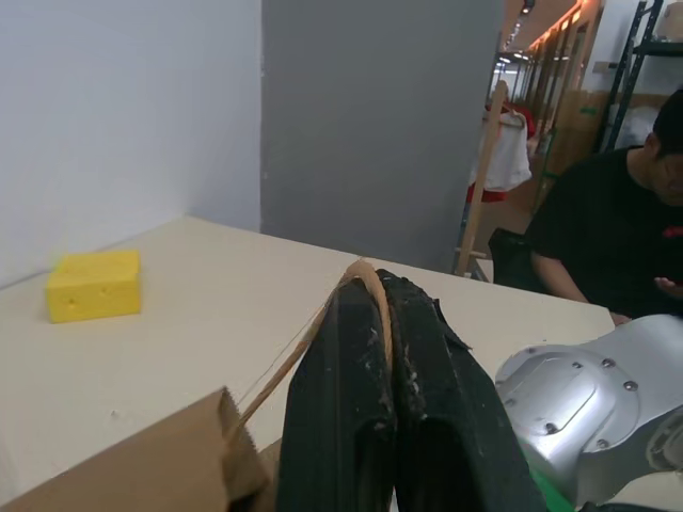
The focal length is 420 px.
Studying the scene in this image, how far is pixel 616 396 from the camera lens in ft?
0.600

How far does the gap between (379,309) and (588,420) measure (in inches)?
6.02

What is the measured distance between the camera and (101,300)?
49.0cm

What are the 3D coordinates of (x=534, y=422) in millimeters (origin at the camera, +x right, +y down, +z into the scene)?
(83, 71, 180)

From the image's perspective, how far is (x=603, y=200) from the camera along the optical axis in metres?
0.933

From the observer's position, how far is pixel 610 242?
93.7 centimetres

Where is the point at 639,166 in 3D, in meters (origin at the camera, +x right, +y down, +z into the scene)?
(0.632, -0.194, 0.885)

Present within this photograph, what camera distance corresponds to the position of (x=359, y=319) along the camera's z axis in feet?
0.235

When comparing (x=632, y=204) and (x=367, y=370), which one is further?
(x=632, y=204)

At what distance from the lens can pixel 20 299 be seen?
1.697ft

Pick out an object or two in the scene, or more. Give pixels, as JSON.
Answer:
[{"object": "black shirt", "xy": [598, 235]}]

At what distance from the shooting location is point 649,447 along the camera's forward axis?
179 millimetres

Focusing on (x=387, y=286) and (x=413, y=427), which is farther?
(x=387, y=286)

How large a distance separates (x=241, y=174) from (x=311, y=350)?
0.930m

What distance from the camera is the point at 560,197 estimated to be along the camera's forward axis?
39.53 inches

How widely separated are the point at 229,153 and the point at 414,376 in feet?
2.950

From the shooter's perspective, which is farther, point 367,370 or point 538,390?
point 538,390

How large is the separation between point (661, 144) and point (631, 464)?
0.889 m
